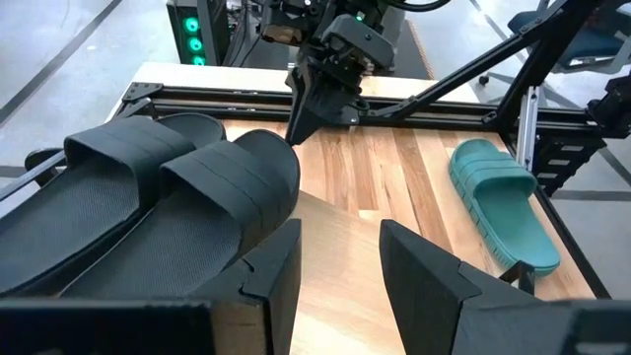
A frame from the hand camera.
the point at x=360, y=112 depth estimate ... 63 cm
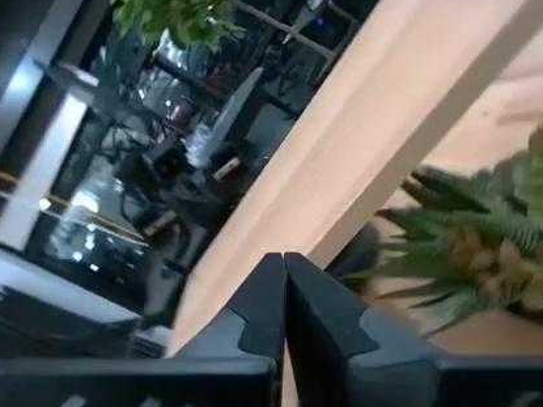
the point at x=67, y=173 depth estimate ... 355 cm
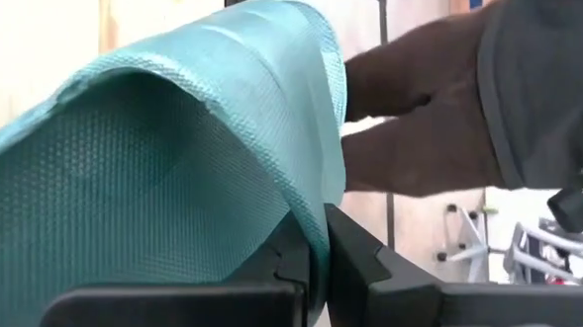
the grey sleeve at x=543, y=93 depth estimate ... 53 cm
